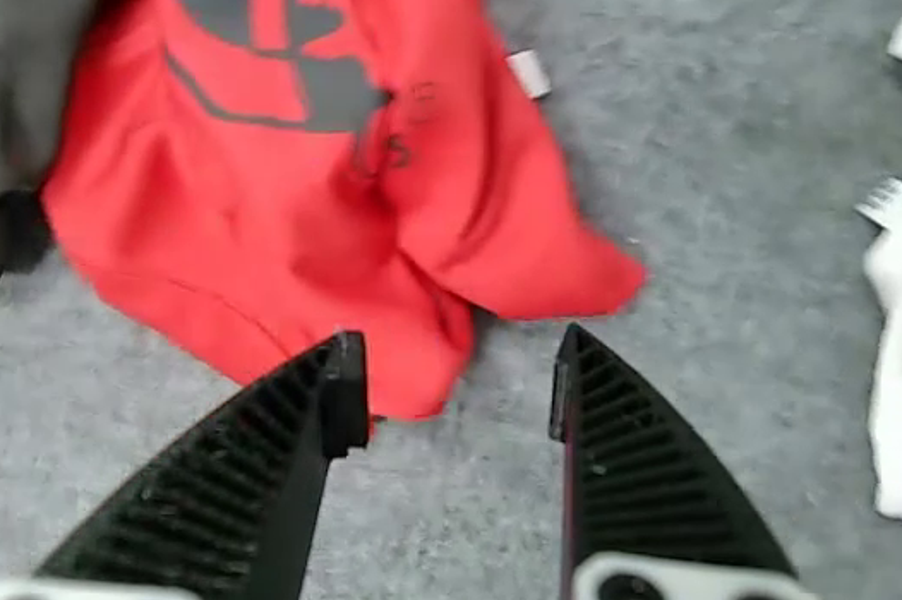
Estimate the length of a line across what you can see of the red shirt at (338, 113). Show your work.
Real size ≈ 14.8 cm
Edge pixels: (47, 207), (505, 60)
Apparent size = sqrt((505 - 47)^2 + (207 - 60)^2) = 481 px
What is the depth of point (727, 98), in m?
0.235
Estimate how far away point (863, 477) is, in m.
0.243
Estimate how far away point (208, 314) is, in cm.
25.2
